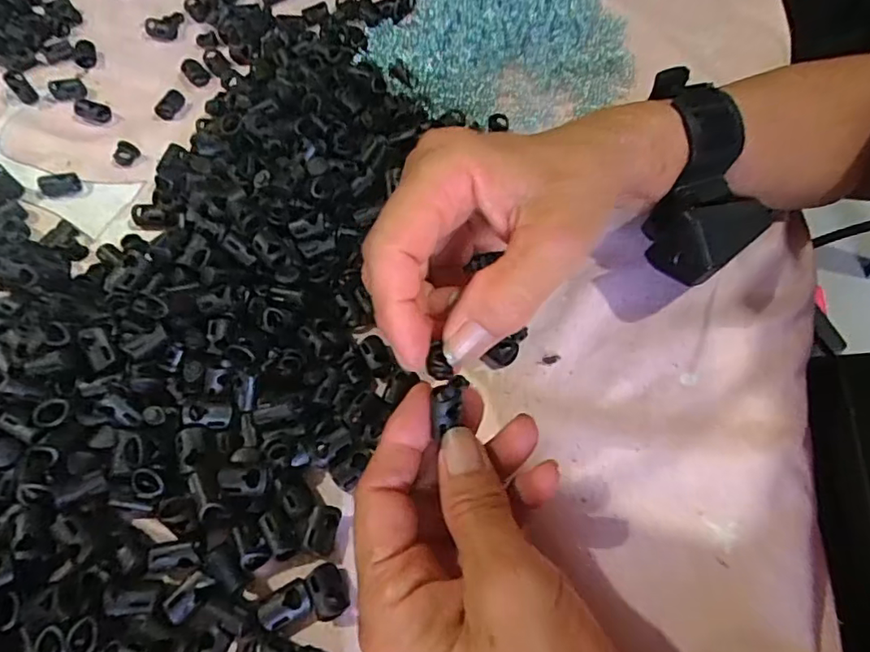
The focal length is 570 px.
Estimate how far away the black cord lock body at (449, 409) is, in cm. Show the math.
Edges: (443, 380), (443, 438)
True size ≈ 2.2 cm
Size in the image = 438 - 380 = 58 px
Distance from the camera = focal length · true size / size in the image = 570 · 2.2 / 58 = 21.6 cm
